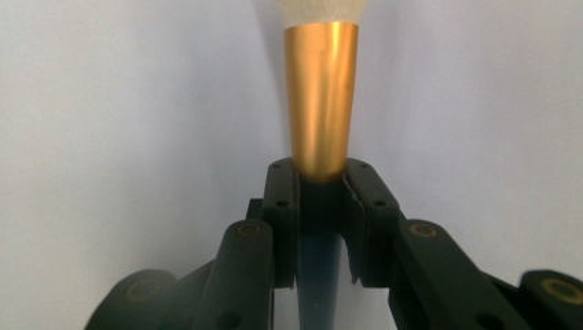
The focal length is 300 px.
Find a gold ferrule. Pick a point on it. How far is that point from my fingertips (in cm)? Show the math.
Where the fingertips would meet: at (314, 181), depth ≈ 11.2 cm
Gold ferrule: at (321, 43), depth ≈ 7.8 cm
Forward = object depth - fingertip depth = 7.8 - 11.2 = -3.4 cm
Right of the fingertips ≈ -0.1 cm
Down from the fingertips ≈ -3.8 cm
Straight-line distance = √(forward² + right² + down²) = √((-3.4)² + (-0.1)² + (-3.8)²) = 5.1 cm
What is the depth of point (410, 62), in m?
0.12
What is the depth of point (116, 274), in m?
0.14
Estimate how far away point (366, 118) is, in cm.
12.2
